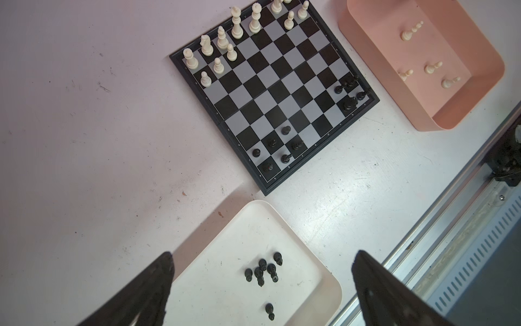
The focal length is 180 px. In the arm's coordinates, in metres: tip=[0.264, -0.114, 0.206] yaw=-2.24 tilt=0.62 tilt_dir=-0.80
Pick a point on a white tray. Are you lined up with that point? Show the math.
White tray: pixel (247, 225)
Spot straight below the gripper: (248, 214)
Offset right in the image ≈ -0.001 m
Offset up in the image ≈ -0.017 m
Image right, in the arm's axes = (cos(yaw), sin(yaw)) = (cos(-2.24), sin(-2.24)) = (-0.620, -0.784)
Image up, in the arm's axes = (-sin(yaw), cos(yaw)) = (0.784, -0.620)
Move = offset right · image right + offset up · image up = -0.001 · (-0.620, -0.784) + (-0.017) · (0.784, -0.620) = (-0.013, 0.011) m
Goal = tip + move = (0.264, -0.114) + (-0.013, 0.011) = (0.251, -0.103) m
Length of the move = √((-0.013)² + 0.011²) = 0.017 m
Lined up (within 0.02 m)? 0.017 < 0.02, so yes
